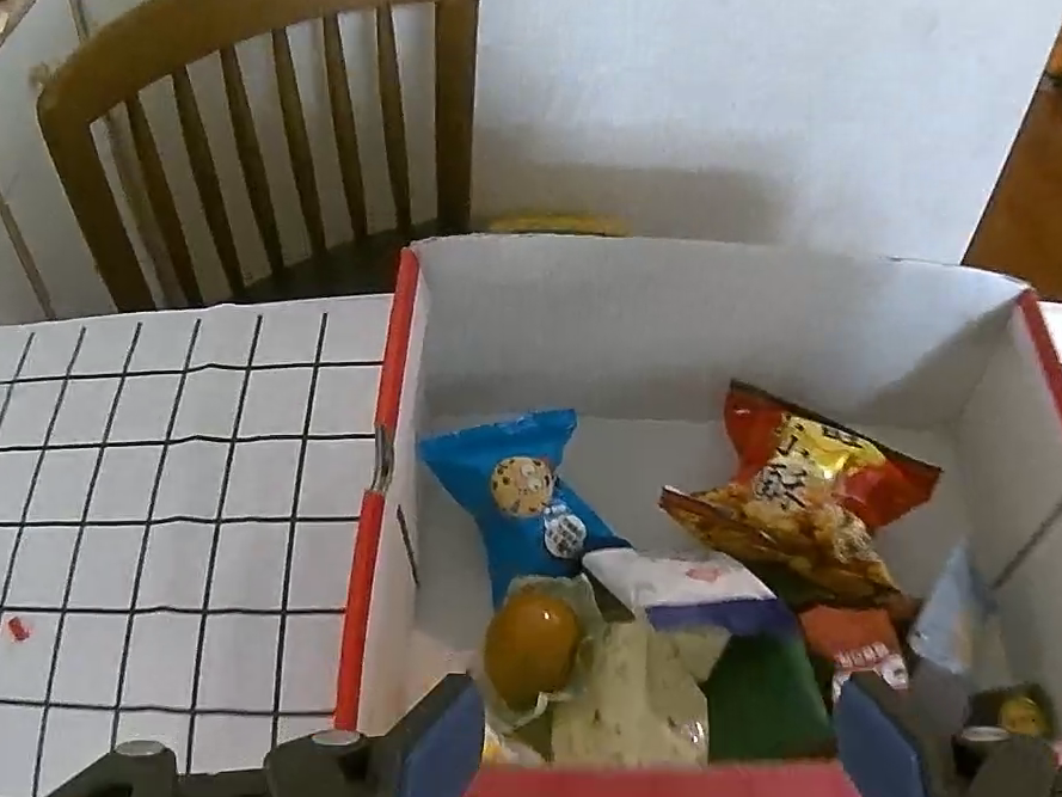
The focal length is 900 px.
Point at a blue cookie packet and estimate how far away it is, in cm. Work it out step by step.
Pixel: (502, 466)
Endpoints: (493, 422), (554, 576)
Size in pixels = sqrt((554 - 493)^2 + (576 - 422)^2) = 166 px
Real size ≈ 6.9 cm
Depth = focal length * real size / size in pixels = 900 * 6.9 / 166 = 37.4 cm
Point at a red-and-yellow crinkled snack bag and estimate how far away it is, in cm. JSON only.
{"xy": [806, 498], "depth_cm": 35.5}
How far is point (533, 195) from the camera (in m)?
1.199
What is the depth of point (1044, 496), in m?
0.366
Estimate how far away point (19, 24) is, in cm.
63.8
